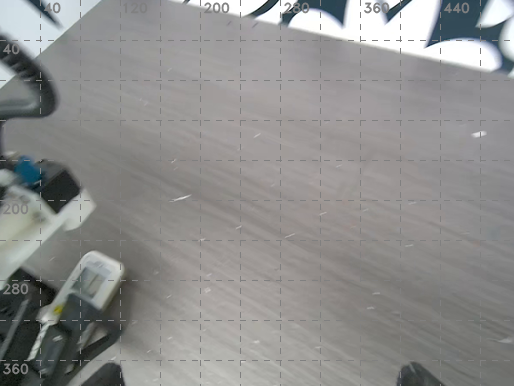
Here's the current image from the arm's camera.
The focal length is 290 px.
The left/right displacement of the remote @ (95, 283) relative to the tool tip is 160 millimeters to the left.
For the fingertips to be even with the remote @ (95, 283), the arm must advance 163 millimeters.
